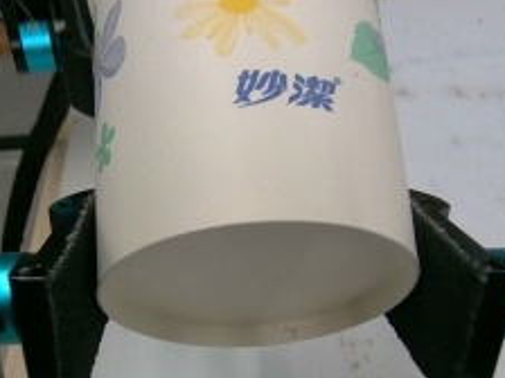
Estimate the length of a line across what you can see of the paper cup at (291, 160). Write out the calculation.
Actual size ≈ 5.2 cm
Edges: (98, 166), (400, 158)
Apparent size = sqrt((400 - 98)^2 + (166 - 158)^2) = 302 px
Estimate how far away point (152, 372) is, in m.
0.21
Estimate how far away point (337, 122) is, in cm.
7.5
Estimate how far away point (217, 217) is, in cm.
7.0
